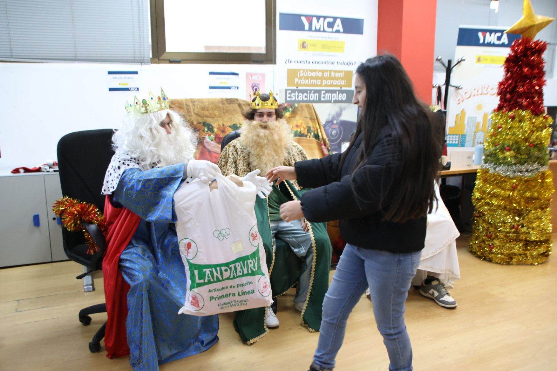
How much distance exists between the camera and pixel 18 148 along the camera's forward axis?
3.39m

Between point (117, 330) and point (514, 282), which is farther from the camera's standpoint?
point (514, 282)

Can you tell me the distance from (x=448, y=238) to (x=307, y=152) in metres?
1.44

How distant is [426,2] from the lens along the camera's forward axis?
13.2 ft

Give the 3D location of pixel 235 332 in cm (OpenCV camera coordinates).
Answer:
(-26, 88, 237)

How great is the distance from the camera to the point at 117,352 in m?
2.07

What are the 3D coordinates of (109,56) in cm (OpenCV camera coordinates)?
(-147, -113, 346)

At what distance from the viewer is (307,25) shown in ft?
13.2

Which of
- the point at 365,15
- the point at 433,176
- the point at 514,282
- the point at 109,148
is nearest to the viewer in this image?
the point at 433,176

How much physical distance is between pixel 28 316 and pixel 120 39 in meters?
2.32

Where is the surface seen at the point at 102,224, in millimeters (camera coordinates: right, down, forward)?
(-957, 211, 2160)

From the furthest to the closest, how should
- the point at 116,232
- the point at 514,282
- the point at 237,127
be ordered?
the point at 237,127 → the point at 514,282 → the point at 116,232

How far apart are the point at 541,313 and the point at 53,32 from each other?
419 cm

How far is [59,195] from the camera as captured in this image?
3.31 metres

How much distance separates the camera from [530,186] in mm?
3268

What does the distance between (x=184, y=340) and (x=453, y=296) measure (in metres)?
1.87

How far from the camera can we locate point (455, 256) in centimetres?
271

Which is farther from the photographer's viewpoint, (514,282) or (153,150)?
(514,282)

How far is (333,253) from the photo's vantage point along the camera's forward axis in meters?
3.48

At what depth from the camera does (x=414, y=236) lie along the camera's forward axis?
55.5 inches

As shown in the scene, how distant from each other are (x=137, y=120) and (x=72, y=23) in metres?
1.84

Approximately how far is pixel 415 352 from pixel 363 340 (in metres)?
0.28
